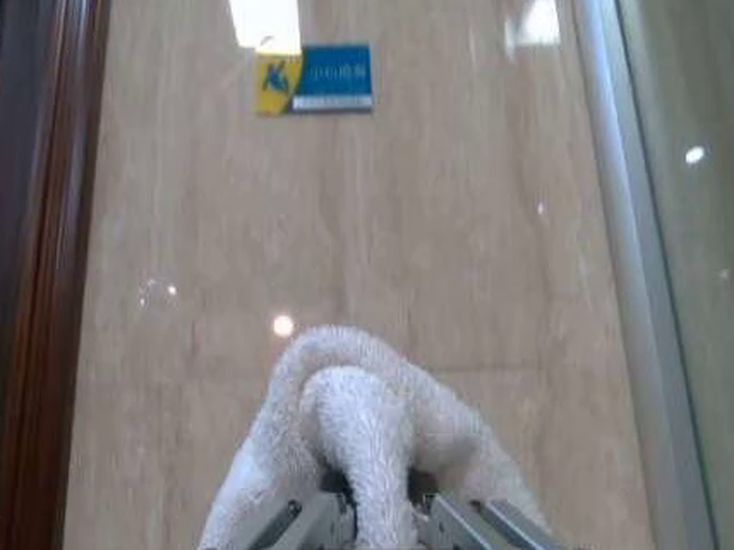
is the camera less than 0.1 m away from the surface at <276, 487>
No.
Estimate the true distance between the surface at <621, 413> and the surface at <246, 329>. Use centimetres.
Best guess: 37.3 cm.
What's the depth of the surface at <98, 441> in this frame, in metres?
It's roughly 0.506 m from the lens.
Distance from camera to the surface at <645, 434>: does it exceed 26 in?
No.
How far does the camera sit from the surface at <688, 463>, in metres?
Approximately 0.509 m.
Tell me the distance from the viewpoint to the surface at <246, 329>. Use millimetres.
Estimated at 544 mm.
